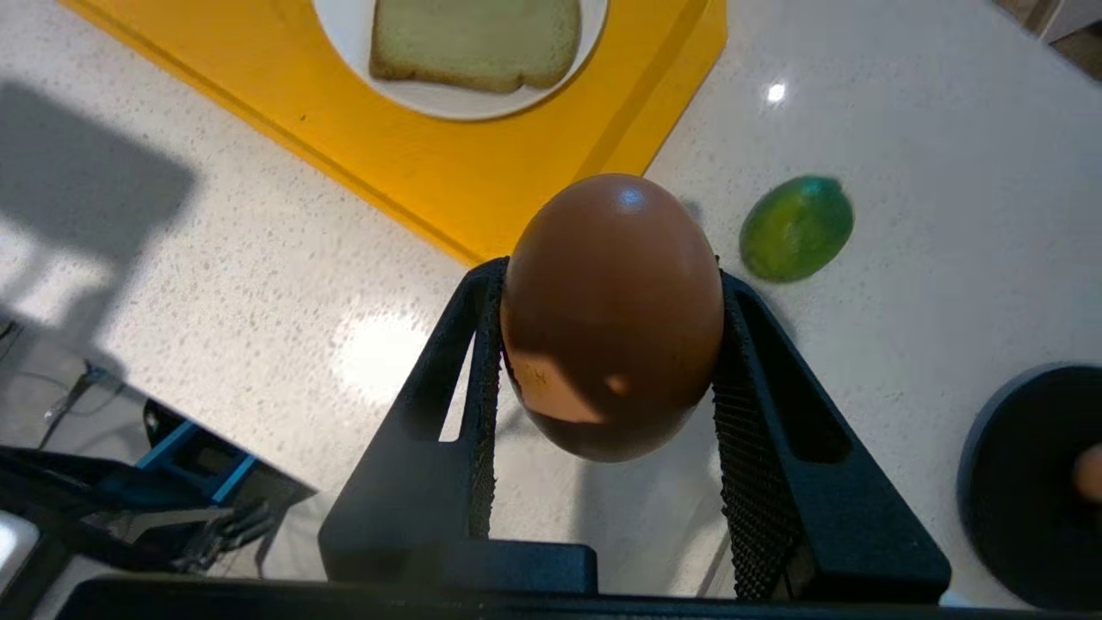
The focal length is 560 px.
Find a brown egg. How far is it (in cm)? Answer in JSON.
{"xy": [614, 291], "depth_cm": 9.3}
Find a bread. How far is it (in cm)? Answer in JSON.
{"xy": [495, 46], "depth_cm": 37.1}
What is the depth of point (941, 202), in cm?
43.8
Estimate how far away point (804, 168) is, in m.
0.417
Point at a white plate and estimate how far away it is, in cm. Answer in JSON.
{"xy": [437, 100], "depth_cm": 38.6}
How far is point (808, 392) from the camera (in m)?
0.090
